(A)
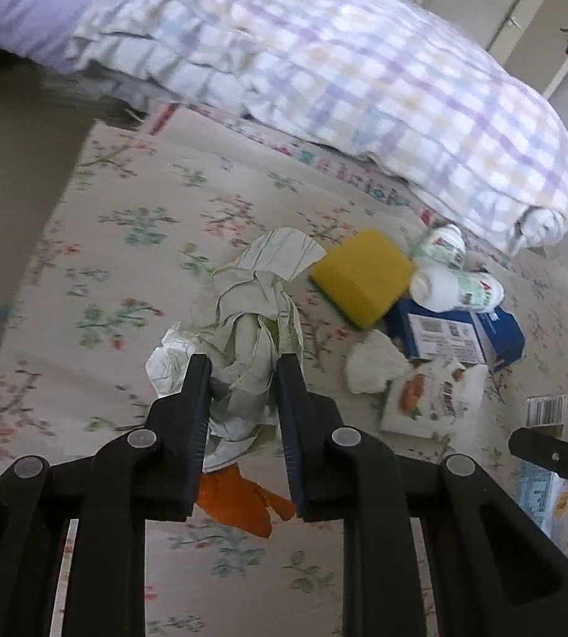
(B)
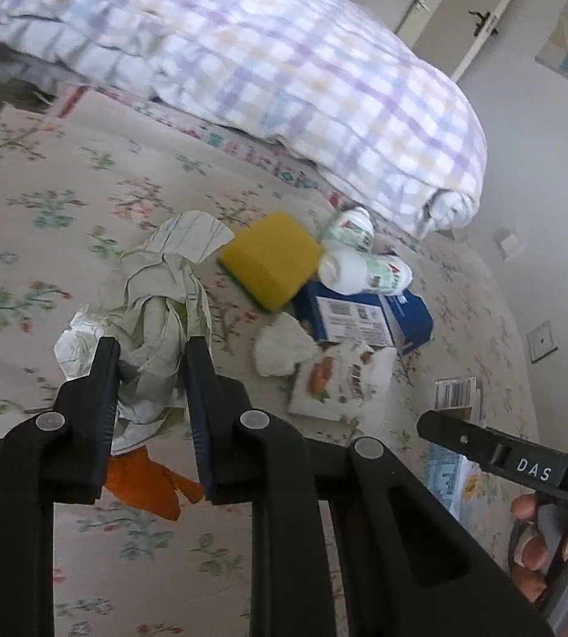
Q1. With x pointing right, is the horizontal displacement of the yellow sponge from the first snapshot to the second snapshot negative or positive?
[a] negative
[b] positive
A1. [a] negative

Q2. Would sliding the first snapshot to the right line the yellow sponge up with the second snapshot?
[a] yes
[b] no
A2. [b] no

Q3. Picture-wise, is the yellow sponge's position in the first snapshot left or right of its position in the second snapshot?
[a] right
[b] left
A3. [a] right

